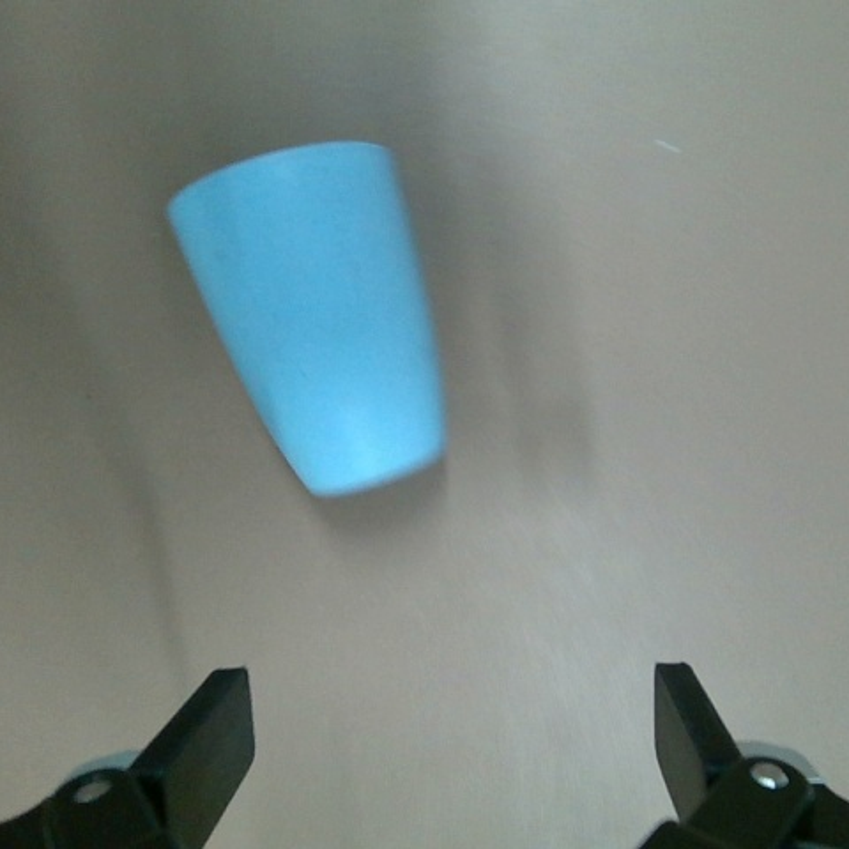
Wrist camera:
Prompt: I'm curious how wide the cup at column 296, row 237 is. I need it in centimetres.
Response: 6.4

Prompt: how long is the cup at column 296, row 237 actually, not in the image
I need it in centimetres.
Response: 10.1

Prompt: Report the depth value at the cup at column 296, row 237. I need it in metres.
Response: 0.193

